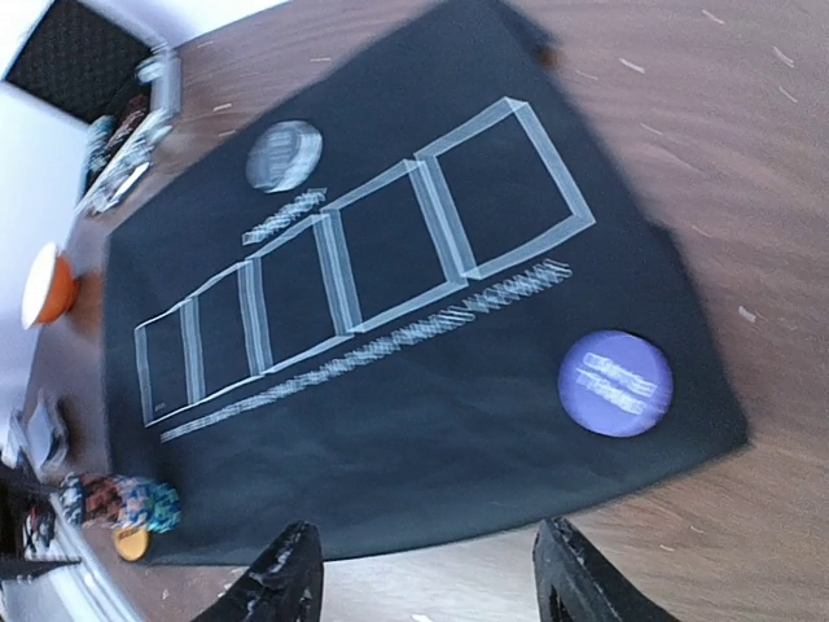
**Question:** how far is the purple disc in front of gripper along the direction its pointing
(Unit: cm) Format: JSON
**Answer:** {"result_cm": 9.4}

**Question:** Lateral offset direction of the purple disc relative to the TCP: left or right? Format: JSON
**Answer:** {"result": "right"}

